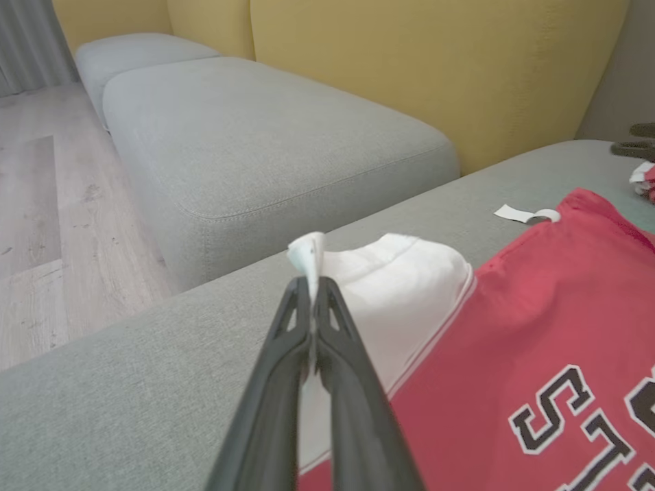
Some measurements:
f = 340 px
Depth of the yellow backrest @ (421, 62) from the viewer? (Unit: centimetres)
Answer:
About 74.9 cm.
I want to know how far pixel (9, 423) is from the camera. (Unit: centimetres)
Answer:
About 19.9 cm.
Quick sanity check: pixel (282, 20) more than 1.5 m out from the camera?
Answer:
No.
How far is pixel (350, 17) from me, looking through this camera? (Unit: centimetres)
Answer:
About 87.4 cm.
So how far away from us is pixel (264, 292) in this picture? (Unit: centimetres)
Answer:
About 29.4 cm.
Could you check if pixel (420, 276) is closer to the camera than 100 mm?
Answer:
No.
